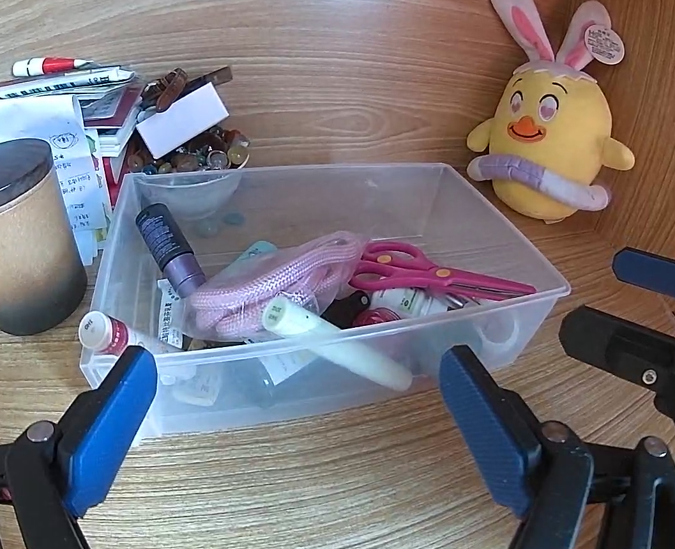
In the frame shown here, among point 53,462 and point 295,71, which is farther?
point 295,71

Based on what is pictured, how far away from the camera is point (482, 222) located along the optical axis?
0.915 ft

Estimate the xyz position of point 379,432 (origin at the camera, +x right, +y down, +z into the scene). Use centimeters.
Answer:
(2.5, 8.9, 20.9)

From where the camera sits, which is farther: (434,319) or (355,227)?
(355,227)

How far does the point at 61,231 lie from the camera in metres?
0.20

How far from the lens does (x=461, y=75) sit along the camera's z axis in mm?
406

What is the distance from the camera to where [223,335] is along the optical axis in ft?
0.62

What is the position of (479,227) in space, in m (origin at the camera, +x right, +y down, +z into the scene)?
(0.108, -0.034, 0.282)

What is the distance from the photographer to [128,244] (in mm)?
216

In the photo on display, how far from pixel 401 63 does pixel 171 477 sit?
16.58 inches

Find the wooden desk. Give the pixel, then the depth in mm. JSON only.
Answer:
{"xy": [299, 522], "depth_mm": 164}

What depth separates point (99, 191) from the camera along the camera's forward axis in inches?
10.13

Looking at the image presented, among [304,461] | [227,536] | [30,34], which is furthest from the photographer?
[30,34]

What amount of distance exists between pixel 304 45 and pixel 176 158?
0.17 meters

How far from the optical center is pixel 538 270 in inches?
9.00

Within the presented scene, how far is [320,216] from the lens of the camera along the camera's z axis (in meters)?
0.32

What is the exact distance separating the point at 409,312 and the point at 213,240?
0.549 feet

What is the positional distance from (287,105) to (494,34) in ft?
0.88
